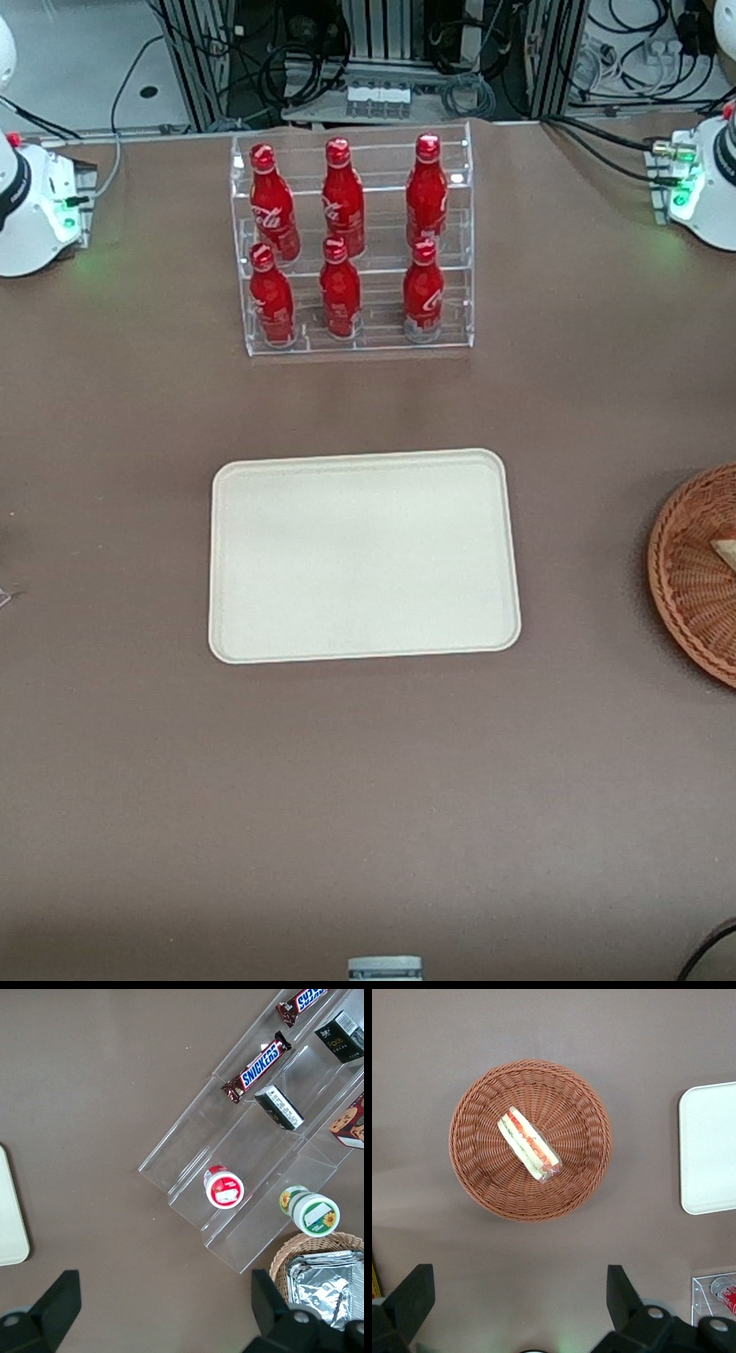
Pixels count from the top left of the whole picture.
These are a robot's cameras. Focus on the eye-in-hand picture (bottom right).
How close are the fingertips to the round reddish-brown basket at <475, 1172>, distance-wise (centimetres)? 42.0 centimetres
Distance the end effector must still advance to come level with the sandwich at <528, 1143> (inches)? 13.3 inches
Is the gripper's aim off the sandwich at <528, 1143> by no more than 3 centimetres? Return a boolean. false
